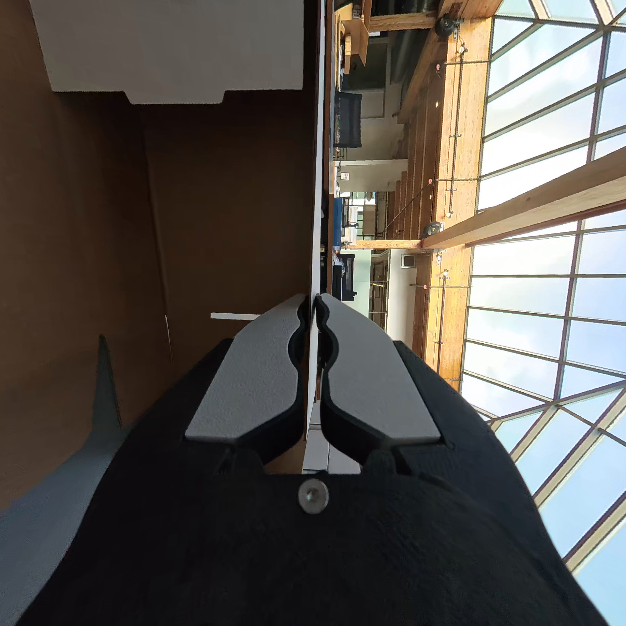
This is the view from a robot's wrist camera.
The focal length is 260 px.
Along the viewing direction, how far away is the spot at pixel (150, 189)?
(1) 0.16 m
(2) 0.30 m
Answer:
1
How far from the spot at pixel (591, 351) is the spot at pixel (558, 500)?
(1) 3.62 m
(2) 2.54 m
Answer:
2
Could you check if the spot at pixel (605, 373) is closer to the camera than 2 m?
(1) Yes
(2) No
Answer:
2
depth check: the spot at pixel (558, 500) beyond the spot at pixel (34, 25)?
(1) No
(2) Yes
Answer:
2
